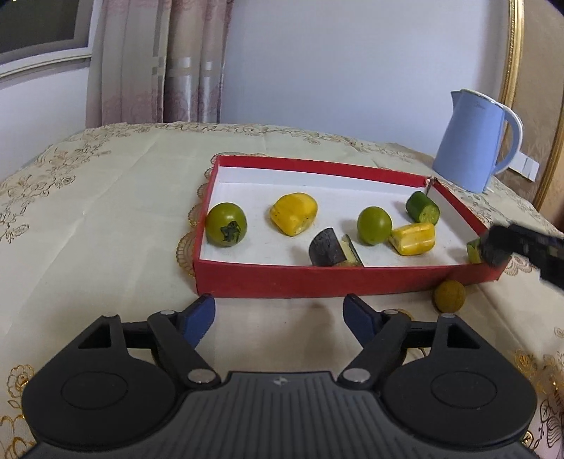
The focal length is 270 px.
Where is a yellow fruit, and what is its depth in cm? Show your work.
Location: (294, 212)
Edges: (280, 197), (309, 226)
Size in the image = √((309 - 280)² + (226 - 197)²) = 41 px
True size ≈ 3.9 cm
Distance from the camera = focal length × true size / size in the image = 270 × 3.9 / 41 = 25.7 cm
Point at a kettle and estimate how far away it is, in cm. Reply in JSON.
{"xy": [469, 150], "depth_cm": 46.4}
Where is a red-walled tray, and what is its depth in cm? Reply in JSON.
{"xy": [257, 257], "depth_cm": 21.2}
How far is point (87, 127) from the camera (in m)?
0.68
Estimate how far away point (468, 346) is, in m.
0.07
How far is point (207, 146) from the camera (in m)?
0.42
